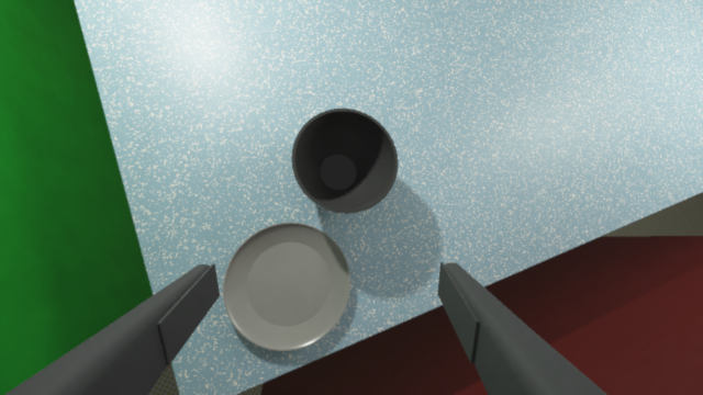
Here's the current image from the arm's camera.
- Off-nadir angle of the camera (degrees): 14
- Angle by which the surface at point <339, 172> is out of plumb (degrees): 90
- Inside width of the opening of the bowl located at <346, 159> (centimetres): 15.3
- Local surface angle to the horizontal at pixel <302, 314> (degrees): 0
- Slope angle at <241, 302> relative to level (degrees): 20
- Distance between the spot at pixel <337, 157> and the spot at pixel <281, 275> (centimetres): 22.5
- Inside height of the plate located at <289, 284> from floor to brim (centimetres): 1.4
